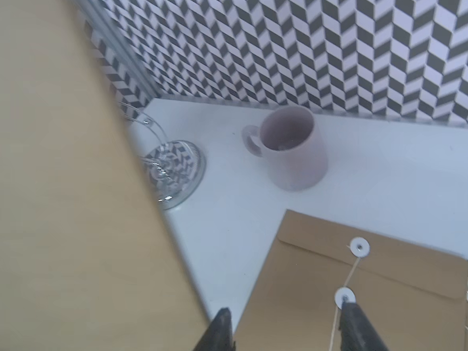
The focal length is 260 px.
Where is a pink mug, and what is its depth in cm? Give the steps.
Location: (295, 155)
Opposite edges: (269, 114), (313, 185)
Apparent size = √((313 − 269)² + (185 − 114)²) = 84 px
True size ≈ 12.6 cm
Depth = focal length × true size ÷ apparent size = 260 × 12.6 ÷ 84 = 39.0 cm
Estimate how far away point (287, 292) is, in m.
0.339
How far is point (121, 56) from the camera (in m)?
0.645
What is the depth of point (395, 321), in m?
0.293
